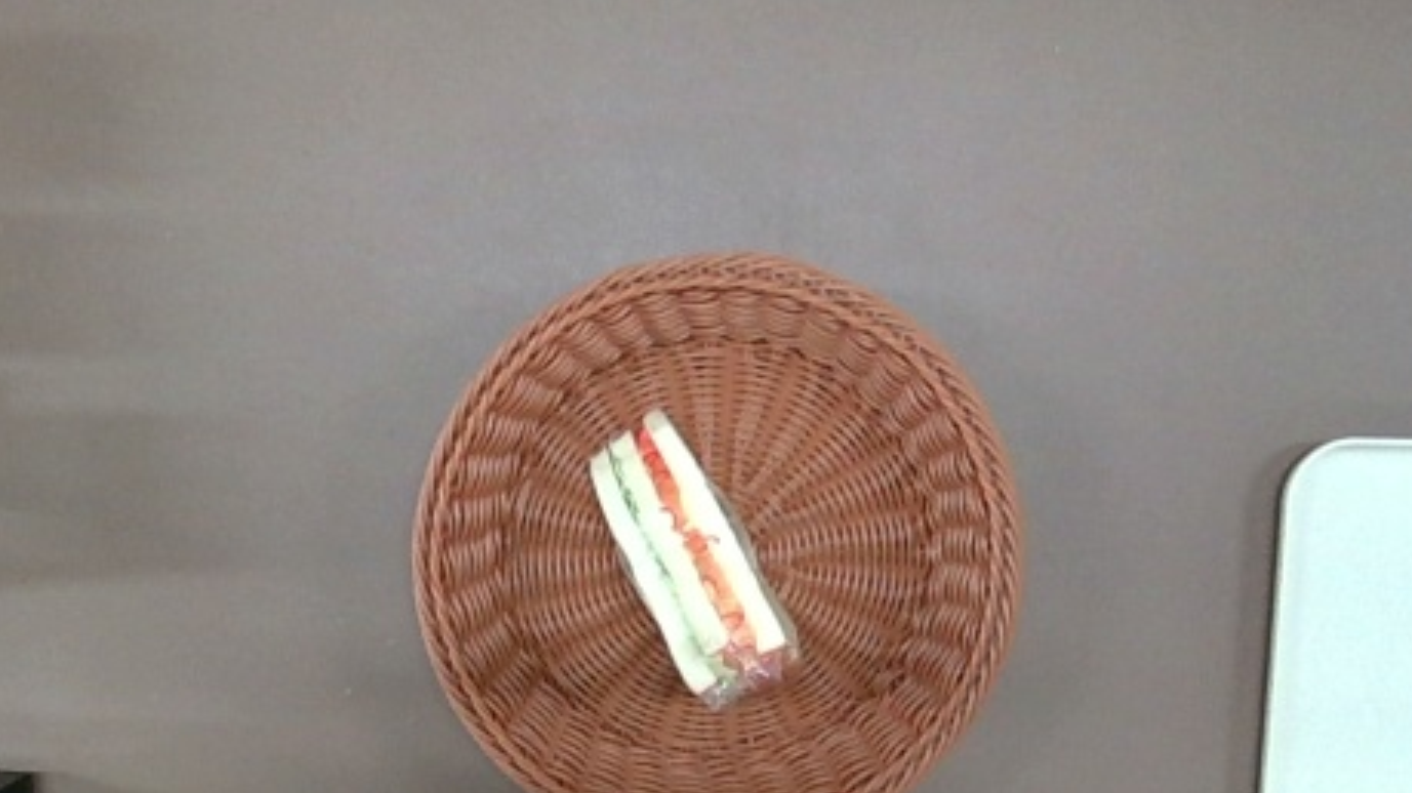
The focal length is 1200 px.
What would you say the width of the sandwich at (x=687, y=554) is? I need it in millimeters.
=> About 52 mm across.
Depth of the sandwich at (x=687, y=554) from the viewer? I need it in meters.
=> Looks like 0.533 m.
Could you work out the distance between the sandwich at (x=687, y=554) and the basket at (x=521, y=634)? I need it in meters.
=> About 0.131 m apart.
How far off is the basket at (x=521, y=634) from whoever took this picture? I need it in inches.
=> It's about 24.5 in away.
